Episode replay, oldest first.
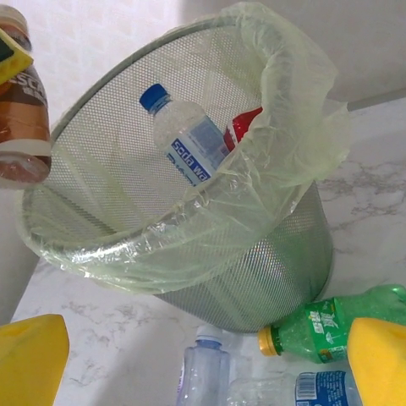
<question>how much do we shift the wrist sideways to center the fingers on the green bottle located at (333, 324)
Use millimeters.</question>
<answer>right by 123</answer>
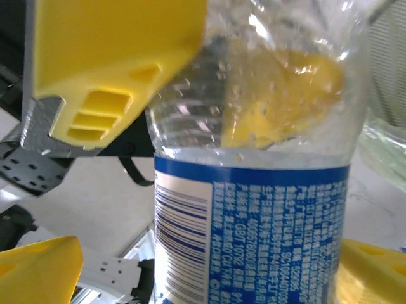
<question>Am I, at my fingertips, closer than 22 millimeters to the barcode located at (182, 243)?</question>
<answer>No.</answer>
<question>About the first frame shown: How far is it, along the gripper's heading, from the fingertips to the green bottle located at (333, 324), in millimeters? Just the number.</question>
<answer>180</answer>
